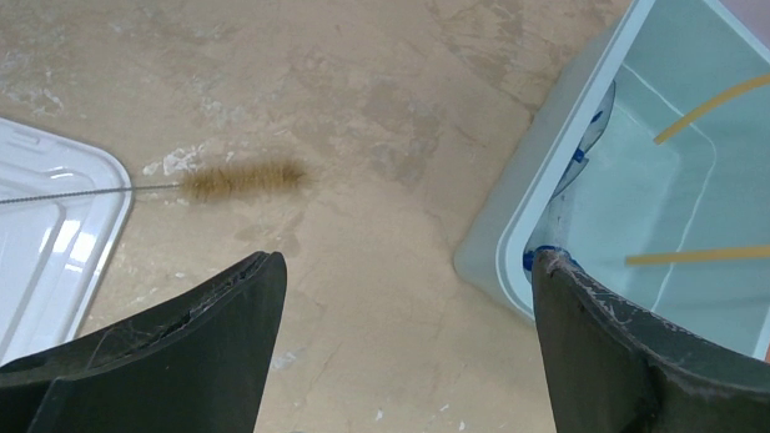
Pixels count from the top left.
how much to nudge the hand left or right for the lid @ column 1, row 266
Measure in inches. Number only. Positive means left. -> 10.4
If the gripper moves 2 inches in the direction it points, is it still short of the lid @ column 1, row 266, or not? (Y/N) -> Y
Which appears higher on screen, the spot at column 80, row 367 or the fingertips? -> the fingertips
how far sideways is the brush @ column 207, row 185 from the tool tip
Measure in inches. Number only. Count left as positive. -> 6.3
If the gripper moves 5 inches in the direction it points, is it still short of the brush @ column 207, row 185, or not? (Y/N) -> Y
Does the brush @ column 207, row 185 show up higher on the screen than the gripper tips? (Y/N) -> Y
